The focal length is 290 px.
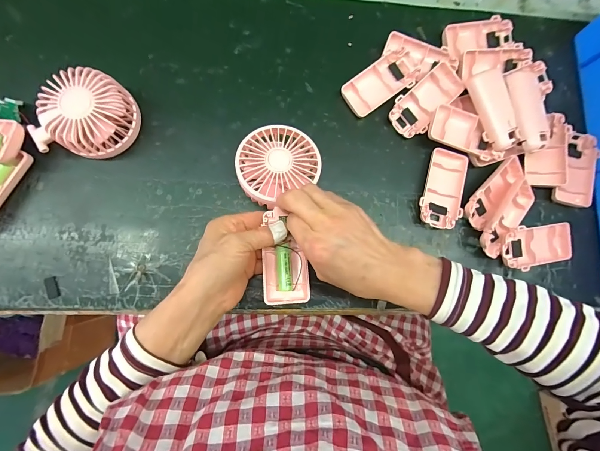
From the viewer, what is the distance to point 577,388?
0.703 ft

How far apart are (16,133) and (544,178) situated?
1.995ft

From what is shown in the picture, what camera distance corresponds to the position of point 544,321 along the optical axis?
0.712 ft

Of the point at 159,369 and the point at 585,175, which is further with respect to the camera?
the point at 585,175

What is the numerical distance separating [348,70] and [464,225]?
9.59 inches

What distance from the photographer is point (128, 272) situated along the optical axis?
320mm

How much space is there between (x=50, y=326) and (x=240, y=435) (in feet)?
2.322

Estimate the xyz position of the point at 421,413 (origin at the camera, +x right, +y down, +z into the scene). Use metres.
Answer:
(0.088, 0.137, 0.213)

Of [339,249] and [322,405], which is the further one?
[339,249]

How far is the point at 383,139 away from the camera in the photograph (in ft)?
1.213

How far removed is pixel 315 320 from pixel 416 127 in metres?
0.283

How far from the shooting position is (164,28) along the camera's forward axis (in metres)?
0.359

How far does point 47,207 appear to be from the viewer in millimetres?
324

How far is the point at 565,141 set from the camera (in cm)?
36.7

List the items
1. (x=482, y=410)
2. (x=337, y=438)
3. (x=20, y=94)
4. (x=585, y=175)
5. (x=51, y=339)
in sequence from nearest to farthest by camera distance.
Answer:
1. (x=337, y=438)
2. (x=20, y=94)
3. (x=585, y=175)
4. (x=51, y=339)
5. (x=482, y=410)

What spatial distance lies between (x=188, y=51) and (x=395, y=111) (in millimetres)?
264

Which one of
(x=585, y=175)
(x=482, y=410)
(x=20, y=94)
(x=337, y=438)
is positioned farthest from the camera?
(x=482, y=410)

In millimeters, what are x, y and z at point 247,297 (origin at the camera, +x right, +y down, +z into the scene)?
(-60, 82, 330)

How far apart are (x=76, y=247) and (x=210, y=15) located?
1.048ft

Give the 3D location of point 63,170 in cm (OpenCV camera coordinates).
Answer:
(-26.6, -6.2, 32.8)

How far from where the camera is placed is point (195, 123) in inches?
13.67

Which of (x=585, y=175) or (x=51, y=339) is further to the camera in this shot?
(x=51, y=339)

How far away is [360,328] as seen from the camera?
1.311ft
